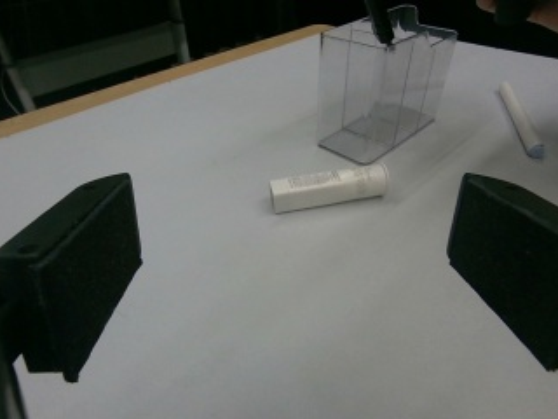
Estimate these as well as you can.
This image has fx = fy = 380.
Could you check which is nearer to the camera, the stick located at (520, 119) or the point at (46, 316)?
the point at (46, 316)
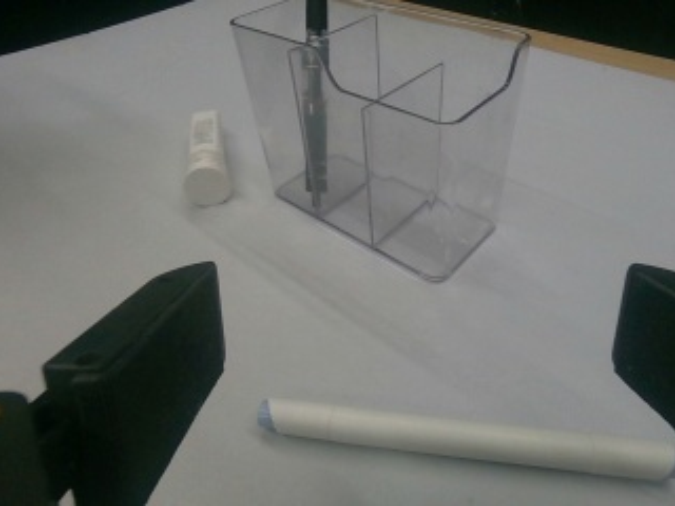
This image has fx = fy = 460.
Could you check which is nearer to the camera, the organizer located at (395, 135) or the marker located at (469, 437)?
the marker
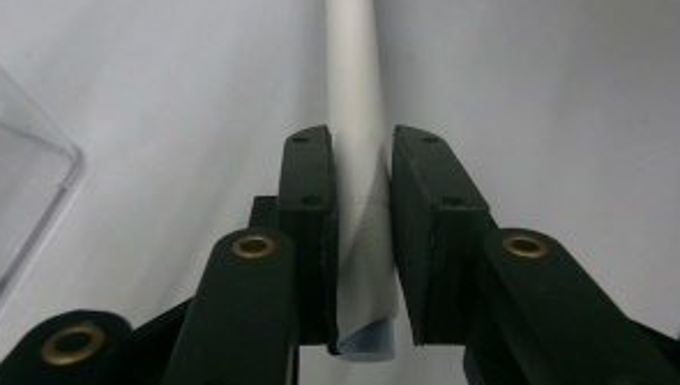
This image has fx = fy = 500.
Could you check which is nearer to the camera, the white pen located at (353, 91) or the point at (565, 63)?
the white pen located at (353, 91)
